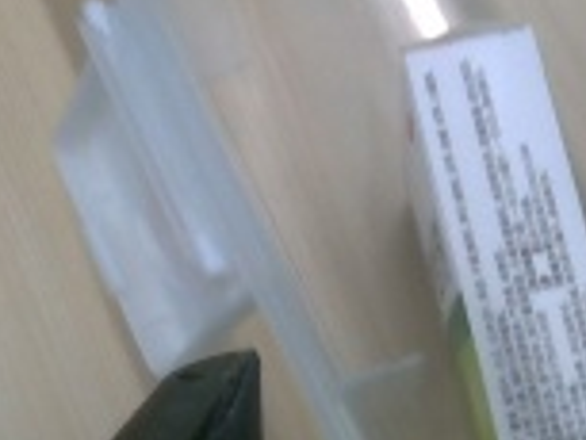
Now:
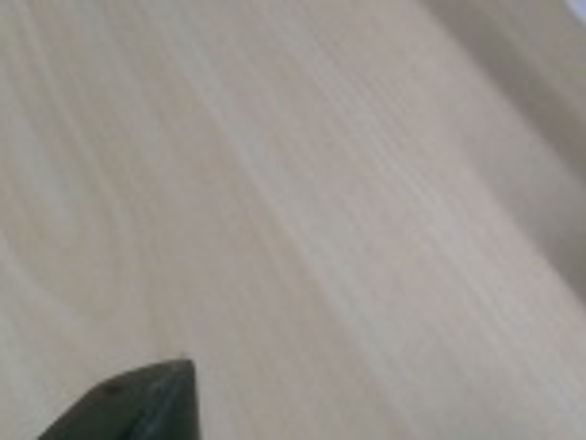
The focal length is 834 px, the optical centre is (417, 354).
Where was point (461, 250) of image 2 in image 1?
[41, 281]
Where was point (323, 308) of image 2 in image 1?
out of view
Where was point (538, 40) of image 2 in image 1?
hidden
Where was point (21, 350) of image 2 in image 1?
out of view
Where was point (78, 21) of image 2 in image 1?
out of view
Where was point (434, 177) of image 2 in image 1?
[33, 210]
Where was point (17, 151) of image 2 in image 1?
out of view
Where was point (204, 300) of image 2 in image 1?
out of view
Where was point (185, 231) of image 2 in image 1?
out of view
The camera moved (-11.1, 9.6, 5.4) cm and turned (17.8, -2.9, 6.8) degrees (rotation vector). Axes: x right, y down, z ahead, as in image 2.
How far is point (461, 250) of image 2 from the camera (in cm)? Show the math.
Same point in image 1: (41, 281)
Lens distortion: small
Without the rotation = (41, 281) rotated by (-17.8, 2.9, -6.8) degrees = (90, 585)
Parallax in x = 90 − 461 = -371 px
Pixels from centre = 90 − 417 = -327 px
Depth = (focal length × move right − pixels from centre × move ahead) ÷ parallax = (834 × (-11.1) − (-327) × 5.4) ÷ (-371) = (-9257.4 − (-1765.8)) ÷ (-371) = -7491.6 ÷ (-371) = 20.2 cm
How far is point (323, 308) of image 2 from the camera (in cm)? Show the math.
Same point in image 1: out of view, so can't triangulate
Depth by eye ≈ 19.8 cm
